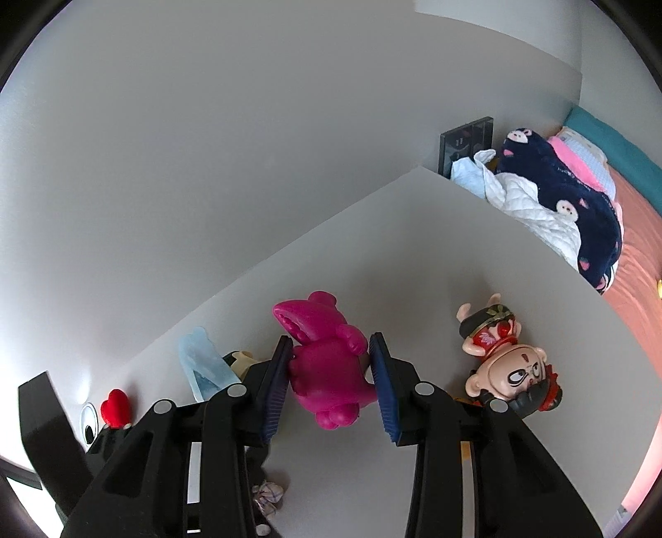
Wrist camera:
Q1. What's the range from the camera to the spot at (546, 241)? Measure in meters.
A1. 0.224m, roughly.

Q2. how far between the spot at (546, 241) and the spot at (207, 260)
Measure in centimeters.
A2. approx 38.2cm

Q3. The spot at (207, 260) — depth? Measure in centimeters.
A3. The camera is 22.2cm from the spot at (207, 260).

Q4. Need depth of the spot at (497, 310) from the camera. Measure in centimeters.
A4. Maybe 14.2cm.

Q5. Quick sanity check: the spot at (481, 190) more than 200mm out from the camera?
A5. yes

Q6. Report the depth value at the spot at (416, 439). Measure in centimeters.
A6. The camera is 6.4cm from the spot at (416, 439).

